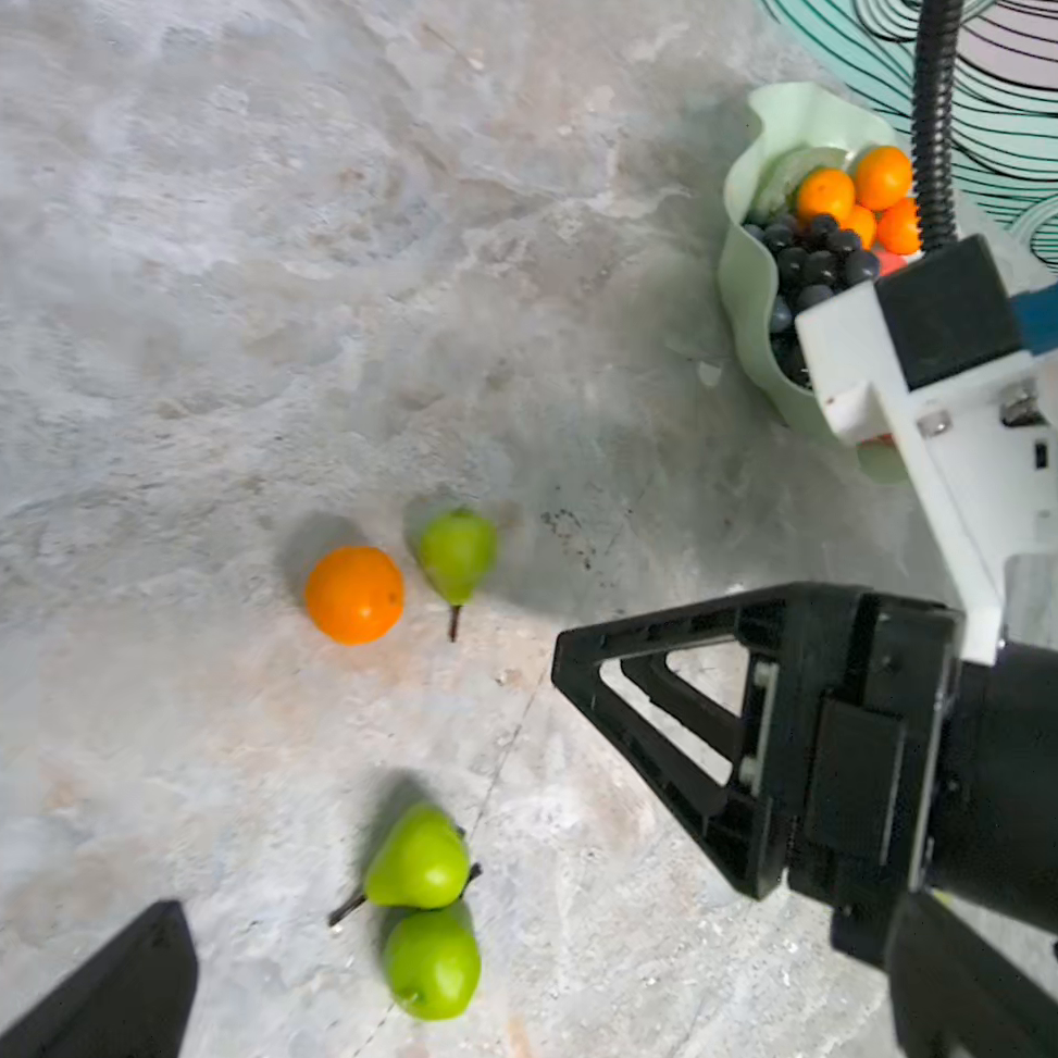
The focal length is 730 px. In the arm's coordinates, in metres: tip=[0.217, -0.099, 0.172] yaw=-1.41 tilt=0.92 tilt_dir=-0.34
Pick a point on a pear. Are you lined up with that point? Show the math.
Pear: at (419, 871)
Spot straight below the gripper: (250, 832)
Gap right in the picture ≈ 0.047 m
Gap up in the picture ≈ -0.012 m
Picture right, in the arm's axes = (cos(yaw), sin(yaw)) = (cos(-1.41), sin(-1.41)) = (0.160, -0.987)
Picture up, in the arm's axes = (-sin(yaw), cos(yaw)) = (0.987, 0.160)
Move = gap right · picture right + gap up · picture up = 0.047 · (0.160, -0.987) + (-0.012) · (0.987, 0.160) = (-0.004, -0.048) m
Target = tip + move = (0.217, -0.099) + (-0.004, -0.048) = (0.213, -0.147) m
Distance to move = √((-0.004)² + (-0.048)²) = 0.048 m
Lined up (within 0.02 m)? 0.048 ≥ 0.02, so no
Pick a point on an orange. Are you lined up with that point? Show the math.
Orange: at (353, 586)
Spot straight below the gripper: (250, 832)
Gap right in the picture ≈ 0.019 m
Gap up in the picture ≈ 0.071 m
Picture right, in the arm's axes = (cos(yaw), sin(yaw)) = (cos(-1.41), sin(-1.41)) = (0.160, -0.987)
Picture up, in the arm's axes = (-sin(yaw), cos(yaw)) = (0.987, 0.160)
Move = gap right · picture right + gap up · picture up = 0.019 · (0.160, -0.987) + 0.071 · (0.987, 0.160) = (0.073, -0.007) m
Target = tip + move = (0.217, -0.099) + (0.073, -0.007) = (0.290, -0.106) m
Distance to move = √(0.073² + (-0.007)²) = 0.073 m
Lined up (within 0.02 m)? 0.073 ≥ 0.02, so no
